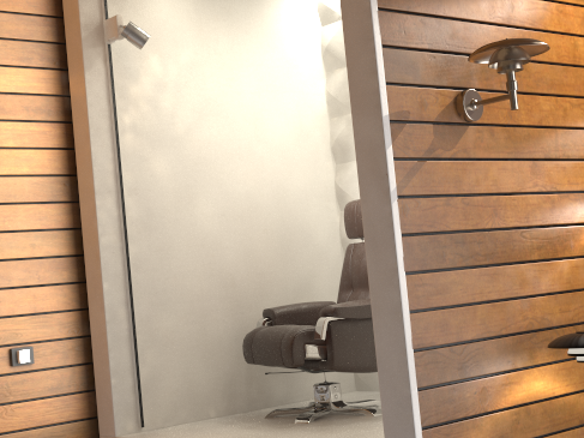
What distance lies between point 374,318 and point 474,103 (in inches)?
35.5

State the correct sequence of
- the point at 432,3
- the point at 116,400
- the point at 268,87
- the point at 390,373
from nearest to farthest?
the point at 390,373 < the point at 432,3 < the point at 116,400 < the point at 268,87

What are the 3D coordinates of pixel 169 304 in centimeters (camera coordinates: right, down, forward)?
(-62, 43, 533)

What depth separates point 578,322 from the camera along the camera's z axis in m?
4.42

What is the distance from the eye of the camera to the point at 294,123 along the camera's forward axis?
607cm

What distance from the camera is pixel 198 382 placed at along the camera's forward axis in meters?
5.40

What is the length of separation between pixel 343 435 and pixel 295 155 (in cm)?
200

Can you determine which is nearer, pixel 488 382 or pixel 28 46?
pixel 488 382

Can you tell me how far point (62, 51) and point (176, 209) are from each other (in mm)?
986

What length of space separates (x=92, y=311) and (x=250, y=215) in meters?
1.08

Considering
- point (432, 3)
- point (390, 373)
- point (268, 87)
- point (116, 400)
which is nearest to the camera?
point (390, 373)

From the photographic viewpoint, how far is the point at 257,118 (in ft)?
19.3

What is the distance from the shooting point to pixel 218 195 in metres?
5.63

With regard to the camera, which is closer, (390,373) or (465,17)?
(390,373)

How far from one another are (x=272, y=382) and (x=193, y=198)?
3.59 feet

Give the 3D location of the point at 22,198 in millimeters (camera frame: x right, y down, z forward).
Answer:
(-1298, -98, 5022)

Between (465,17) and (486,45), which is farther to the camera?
(465,17)

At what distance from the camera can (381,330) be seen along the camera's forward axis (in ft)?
12.4

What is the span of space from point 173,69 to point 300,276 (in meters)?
1.37

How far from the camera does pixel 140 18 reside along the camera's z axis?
5.40m

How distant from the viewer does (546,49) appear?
395 centimetres

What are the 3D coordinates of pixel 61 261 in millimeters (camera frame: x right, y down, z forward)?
(-1129, 206, 5135)

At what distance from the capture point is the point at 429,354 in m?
3.78
